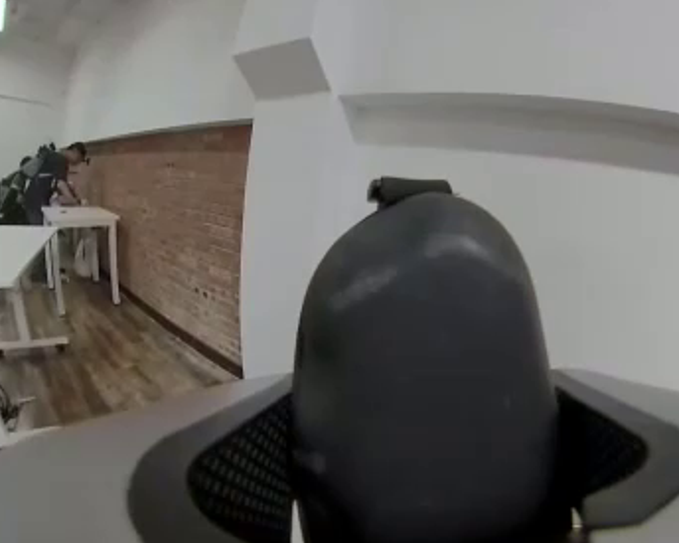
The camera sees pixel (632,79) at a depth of 0.45 m.
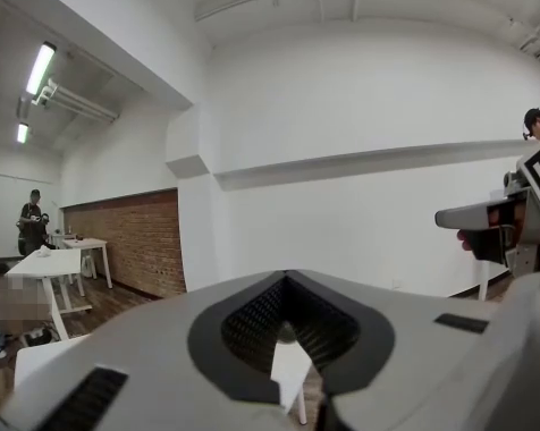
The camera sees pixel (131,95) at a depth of 1.82 m.
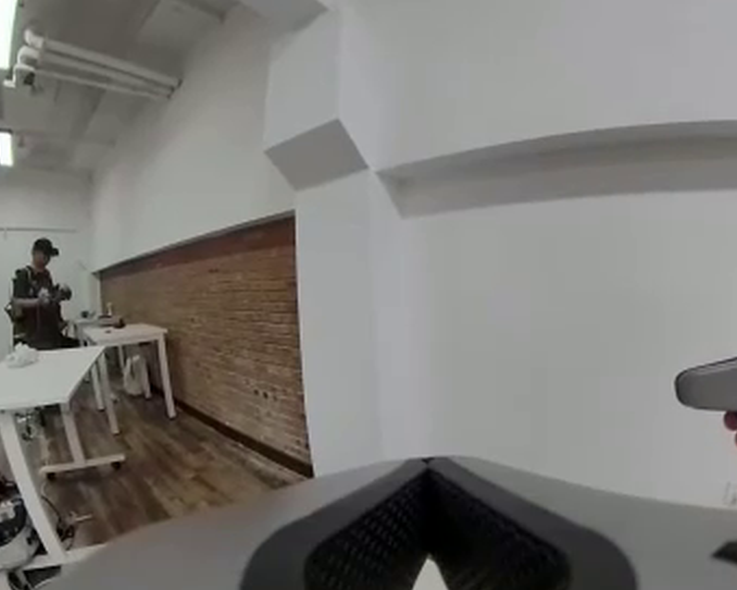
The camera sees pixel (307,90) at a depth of 1.05 m.
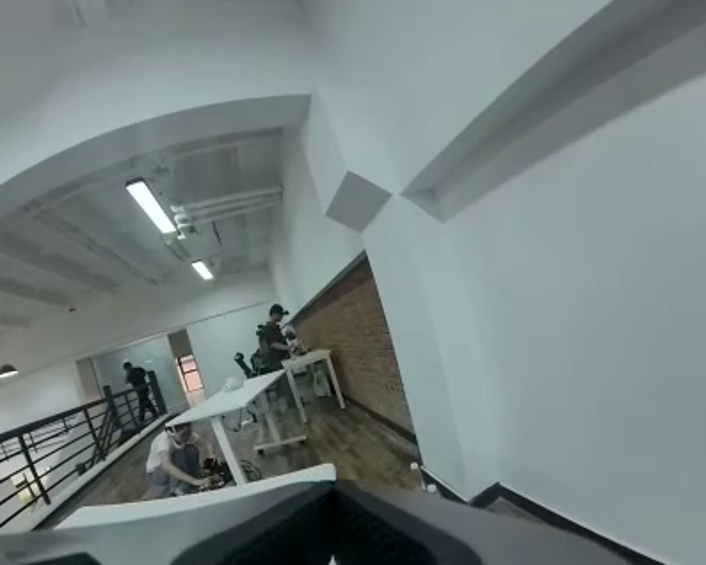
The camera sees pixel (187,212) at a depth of 2.62 m.
